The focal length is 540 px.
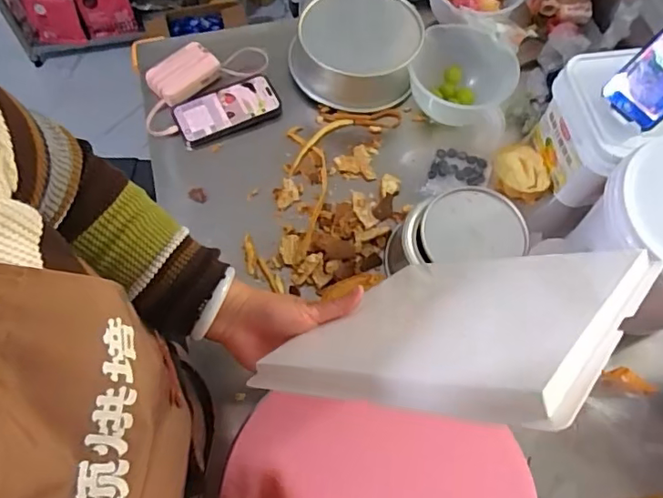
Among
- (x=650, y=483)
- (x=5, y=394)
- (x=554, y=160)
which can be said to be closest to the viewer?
(x=5, y=394)

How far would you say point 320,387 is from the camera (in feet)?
1.361

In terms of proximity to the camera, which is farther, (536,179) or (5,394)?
(536,179)

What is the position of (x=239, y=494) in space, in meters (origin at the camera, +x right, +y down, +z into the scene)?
(-0.081, 0.217, 0.479)

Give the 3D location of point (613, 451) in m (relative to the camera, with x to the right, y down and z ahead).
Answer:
(0.322, 0.231, 0.627)

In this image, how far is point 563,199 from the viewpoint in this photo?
31.21 inches

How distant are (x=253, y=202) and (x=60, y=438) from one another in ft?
1.677

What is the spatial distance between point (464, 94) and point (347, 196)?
255 millimetres

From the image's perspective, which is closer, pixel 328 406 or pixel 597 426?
pixel 328 406

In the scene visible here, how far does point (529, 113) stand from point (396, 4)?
26.4 cm

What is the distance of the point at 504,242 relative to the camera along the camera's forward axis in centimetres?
68.1

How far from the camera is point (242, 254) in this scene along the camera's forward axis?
29.13 inches

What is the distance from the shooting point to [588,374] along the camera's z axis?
329 millimetres

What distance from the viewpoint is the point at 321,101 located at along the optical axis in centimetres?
83.4

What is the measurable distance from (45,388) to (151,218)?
0.224 meters

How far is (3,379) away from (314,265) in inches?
18.71

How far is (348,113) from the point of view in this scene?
2.733 ft

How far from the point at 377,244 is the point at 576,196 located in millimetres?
296

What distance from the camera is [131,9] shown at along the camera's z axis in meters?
1.671

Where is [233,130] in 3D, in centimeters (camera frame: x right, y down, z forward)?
(-15.0, -18.1, 82.3)

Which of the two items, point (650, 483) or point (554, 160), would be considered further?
point (554, 160)

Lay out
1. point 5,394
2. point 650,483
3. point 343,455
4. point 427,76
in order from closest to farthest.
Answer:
1. point 5,394
2. point 343,455
3. point 650,483
4. point 427,76

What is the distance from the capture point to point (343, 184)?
792mm
